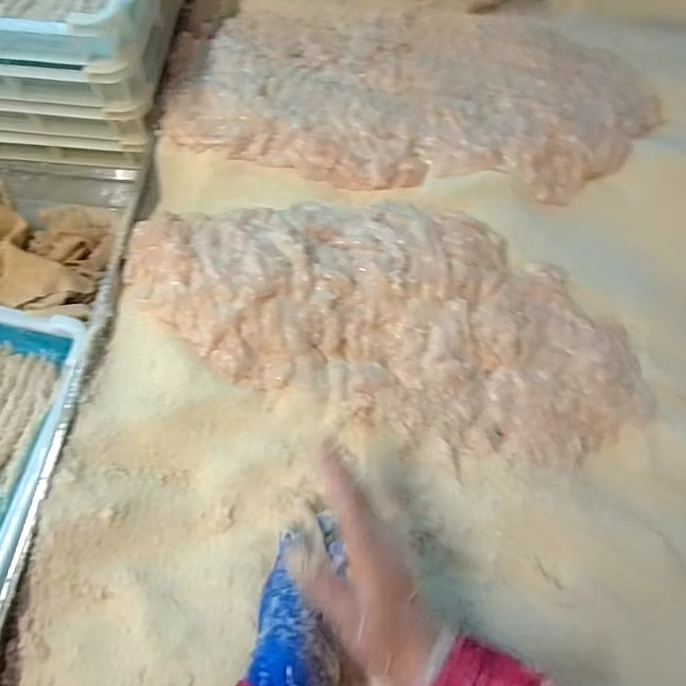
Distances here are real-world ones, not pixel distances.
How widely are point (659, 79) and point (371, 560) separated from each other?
0.763 meters

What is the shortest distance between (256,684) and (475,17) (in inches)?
31.49

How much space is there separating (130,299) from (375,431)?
279 mm

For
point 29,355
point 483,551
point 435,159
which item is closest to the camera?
point 483,551

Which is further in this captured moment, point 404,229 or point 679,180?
point 679,180

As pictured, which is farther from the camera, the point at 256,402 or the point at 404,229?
the point at 404,229

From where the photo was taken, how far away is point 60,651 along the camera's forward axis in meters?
0.457

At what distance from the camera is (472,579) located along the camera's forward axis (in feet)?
1.659

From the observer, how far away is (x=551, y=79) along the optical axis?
700mm

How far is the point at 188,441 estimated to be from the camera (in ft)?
1.700

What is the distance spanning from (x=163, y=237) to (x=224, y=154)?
14.0 centimetres

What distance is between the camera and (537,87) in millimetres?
688

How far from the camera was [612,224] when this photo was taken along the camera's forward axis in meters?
0.688

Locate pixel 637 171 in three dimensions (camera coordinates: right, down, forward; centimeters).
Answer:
(35.8, -21.8, 68.7)

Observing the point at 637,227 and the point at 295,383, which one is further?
the point at 637,227

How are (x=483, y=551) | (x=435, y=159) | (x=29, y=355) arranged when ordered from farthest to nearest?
(x=435, y=159) > (x=29, y=355) > (x=483, y=551)

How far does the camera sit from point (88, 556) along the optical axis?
475 millimetres

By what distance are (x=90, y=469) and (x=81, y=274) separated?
22.1 centimetres

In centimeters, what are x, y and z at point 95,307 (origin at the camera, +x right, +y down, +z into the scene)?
(-25.6, -3.9, 52.8)

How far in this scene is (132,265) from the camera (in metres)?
0.549

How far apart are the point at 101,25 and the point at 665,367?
0.691 m

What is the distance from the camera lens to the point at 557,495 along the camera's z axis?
547 mm

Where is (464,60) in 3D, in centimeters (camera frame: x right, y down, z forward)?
(16.3, -38.6, 70.5)
